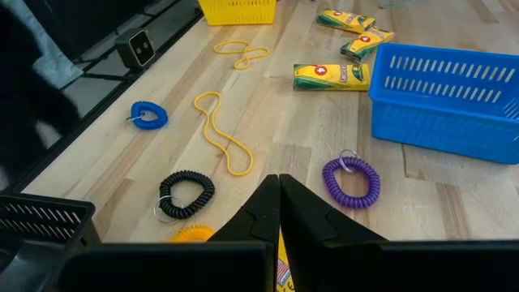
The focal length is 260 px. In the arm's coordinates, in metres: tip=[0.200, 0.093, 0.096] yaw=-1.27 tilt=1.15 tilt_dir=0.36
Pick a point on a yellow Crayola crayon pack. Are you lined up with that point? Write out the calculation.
Yellow Crayola crayon pack: at (316, 77)
Where the gripper would land if lowered vertically: (294, 281)
Error right in the picture ~ 0.051 m
Error up in the picture ~ 0.228 m
Picture right, in the arm's axes = (cos(yaw), sin(yaw)) = (cos(-1.27), sin(-1.27)) = (0.296, -0.955)
Picture up, in the arm's axes = (-sin(yaw), cos(yaw)) = (0.955, 0.296)
Move = error right * picture right + error up * picture up = 0.051 * (0.296, -0.955) + 0.228 * (0.955, 0.296) = (0.233, 0.019) m
Goal = tip + move = (0.200, 0.093) + (0.233, 0.019) = (0.433, 0.112) m
Length of the move = sqrt(0.233**2 + 0.019**2) = 0.234 m
Lined up (within 0.02 m)? 0.234 >= 0.02, so no
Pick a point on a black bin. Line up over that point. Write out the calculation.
Black bin: at (47, 228)
Where the gripper would land if lowered vertically: (294, 281)
Error right in the picture ~ -0.195 m
Error up in the picture ~ 0.035 m
Picture right, in the arm's axes = (cos(yaw), sin(yaw)) = (cos(-1.27), sin(-1.27)) = (0.296, -0.955)
Picture up, in the arm's axes = (-sin(yaw), cos(yaw)) = (0.955, 0.296)
Move = error right * picture right + error up * picture up = -0.195 * (0.296, -0.955) + 0.035 * (0.955, 0.296) = (-0.024, 0.197) m
Goal = tip + move = (0.200, 0.093) + (-0.024, 0.197) = (0.176, 0.290) m
Length of the move = sqrt((-0.024)**2 + 0.197**2) = 0.198 m
Already lined up (within 0.02 m)? 0.198 >= 0.02, so no
